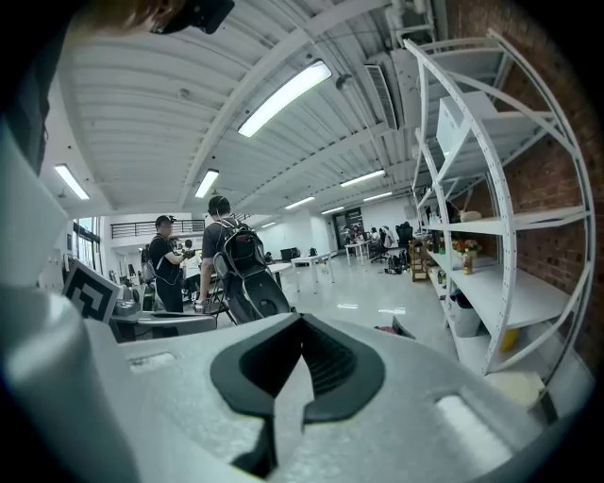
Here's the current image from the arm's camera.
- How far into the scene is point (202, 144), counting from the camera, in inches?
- It's roughly 63.7 inches from the lens.
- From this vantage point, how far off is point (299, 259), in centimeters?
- It's about 299.8 centimeters away.
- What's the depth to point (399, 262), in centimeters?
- Roughly 324.6 centimeters.
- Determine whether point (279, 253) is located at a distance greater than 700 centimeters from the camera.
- no
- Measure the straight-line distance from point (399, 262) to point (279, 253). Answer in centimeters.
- 398.1 centimeters or so.
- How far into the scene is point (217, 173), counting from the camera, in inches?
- 80.1 inches, roughly.
